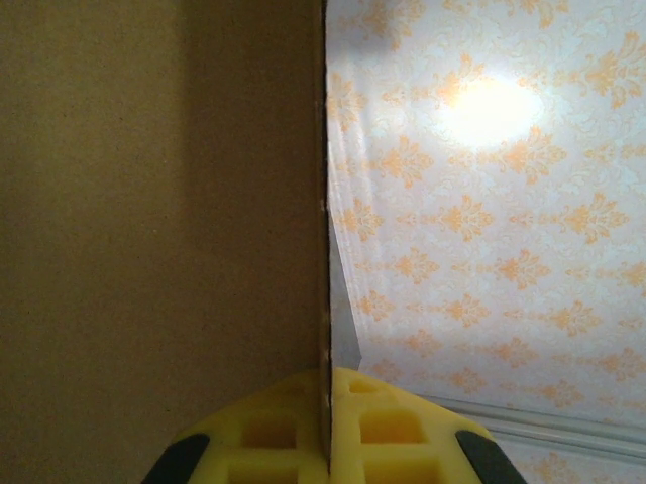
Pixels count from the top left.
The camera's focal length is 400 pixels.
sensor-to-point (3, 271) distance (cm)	13.3
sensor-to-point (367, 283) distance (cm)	54.1
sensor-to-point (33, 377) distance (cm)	13.7
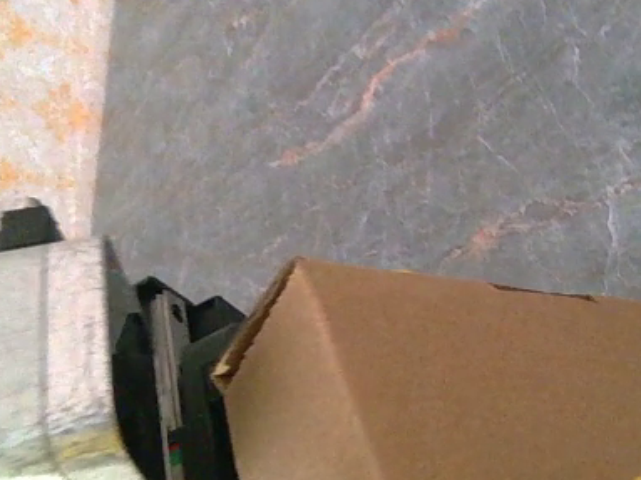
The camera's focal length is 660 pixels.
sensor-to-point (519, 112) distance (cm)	25.9
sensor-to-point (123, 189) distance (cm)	65.1
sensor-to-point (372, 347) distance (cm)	11.1
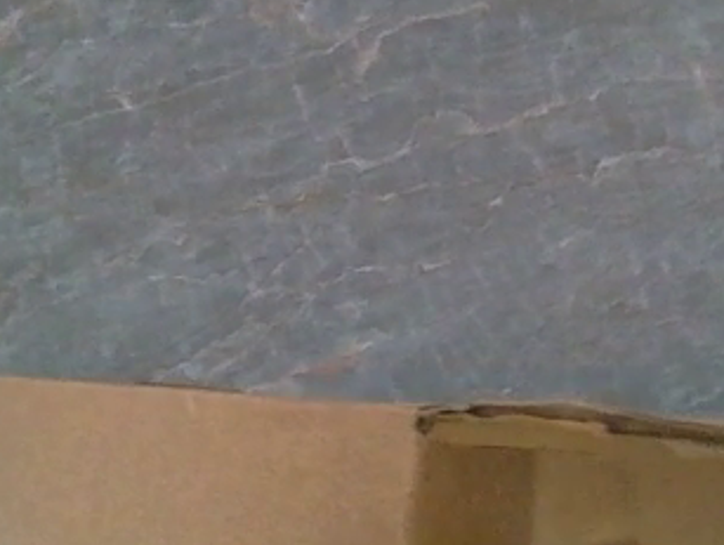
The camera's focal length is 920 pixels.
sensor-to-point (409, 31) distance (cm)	47.8
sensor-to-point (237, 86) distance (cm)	49.6
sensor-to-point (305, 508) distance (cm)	10.2
